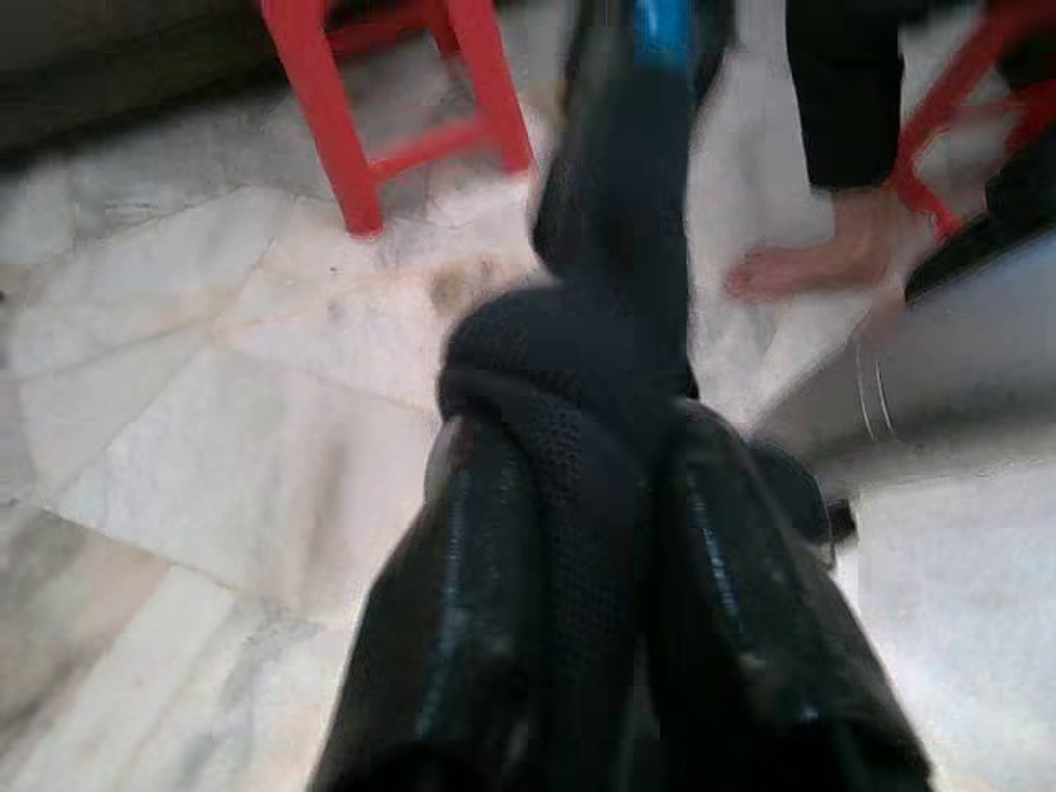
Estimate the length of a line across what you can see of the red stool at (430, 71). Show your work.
True span ≈ 28.7 cm
Endpoints: (307, 121), (500, 44)
Span in pixels = √((500 − 307)² + (121 − 44)²) = 208 px
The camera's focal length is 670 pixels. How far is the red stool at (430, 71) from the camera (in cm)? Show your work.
Distance from the camera = focal length × true span / span in pixels = 670 × 28.7 / 208 = 92.4 cm
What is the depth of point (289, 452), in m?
0.931
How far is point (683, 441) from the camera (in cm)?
7.5
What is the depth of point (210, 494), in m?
0.920
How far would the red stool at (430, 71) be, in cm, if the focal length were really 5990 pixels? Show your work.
Distance from the camera = focal length × true span / span in pixels = 5990 × 28.7 / 208 = 826.5 cm
